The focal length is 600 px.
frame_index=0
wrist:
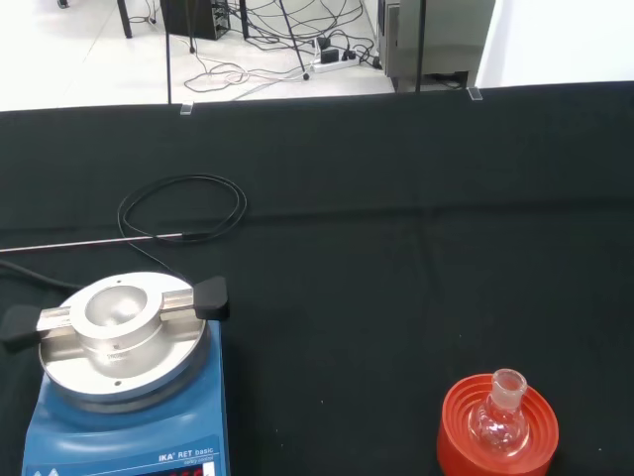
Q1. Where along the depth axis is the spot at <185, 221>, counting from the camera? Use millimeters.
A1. 797mm

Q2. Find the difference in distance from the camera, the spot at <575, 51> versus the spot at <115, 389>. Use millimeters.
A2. 1068mm

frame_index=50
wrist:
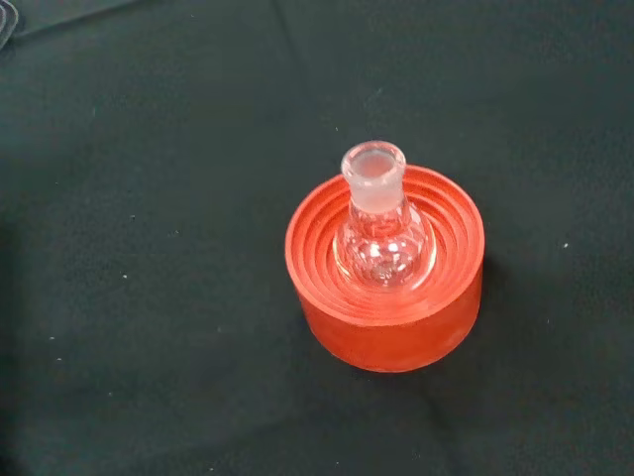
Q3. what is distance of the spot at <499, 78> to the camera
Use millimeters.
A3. 413mm

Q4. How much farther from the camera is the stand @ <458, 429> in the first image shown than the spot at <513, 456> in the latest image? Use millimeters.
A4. 244mm

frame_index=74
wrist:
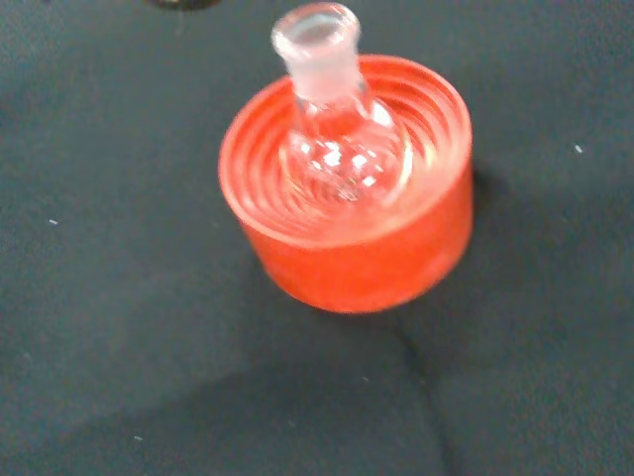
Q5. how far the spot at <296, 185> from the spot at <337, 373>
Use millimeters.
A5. 73mm

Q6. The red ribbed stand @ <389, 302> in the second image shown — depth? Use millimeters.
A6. 280mm

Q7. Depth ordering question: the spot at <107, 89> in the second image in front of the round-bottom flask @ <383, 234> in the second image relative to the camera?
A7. no

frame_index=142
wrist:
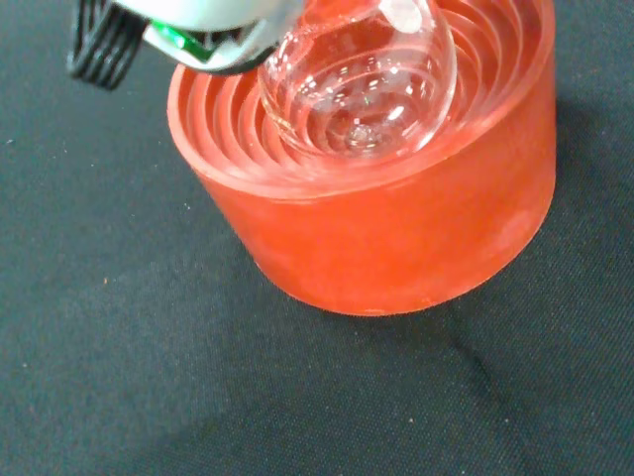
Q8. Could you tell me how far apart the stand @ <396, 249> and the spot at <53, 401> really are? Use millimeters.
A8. 108mm

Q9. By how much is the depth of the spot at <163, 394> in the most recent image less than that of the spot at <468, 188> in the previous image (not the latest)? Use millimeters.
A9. 63mm

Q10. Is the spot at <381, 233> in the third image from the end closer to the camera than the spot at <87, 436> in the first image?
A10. yes

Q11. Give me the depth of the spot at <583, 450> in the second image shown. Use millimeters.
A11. 264mm

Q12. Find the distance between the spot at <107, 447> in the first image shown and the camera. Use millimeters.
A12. 489mm

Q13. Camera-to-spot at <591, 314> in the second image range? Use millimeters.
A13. 302mm

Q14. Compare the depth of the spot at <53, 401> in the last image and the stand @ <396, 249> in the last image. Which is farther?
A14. the spot at <53, 401> in the last image

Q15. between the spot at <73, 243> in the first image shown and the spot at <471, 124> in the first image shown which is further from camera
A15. the spot at <471, 124> in the first image shown

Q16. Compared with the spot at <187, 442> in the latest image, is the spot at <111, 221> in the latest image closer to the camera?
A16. no

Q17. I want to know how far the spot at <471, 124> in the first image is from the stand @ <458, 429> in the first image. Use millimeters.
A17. 591mm

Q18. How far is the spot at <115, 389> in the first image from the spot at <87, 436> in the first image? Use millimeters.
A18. 43mm

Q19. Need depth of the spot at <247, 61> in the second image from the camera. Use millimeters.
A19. 468mm

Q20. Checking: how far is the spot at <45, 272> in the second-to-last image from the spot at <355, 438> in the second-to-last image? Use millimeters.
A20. 169mm

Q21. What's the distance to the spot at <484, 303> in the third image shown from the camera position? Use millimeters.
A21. 231mm

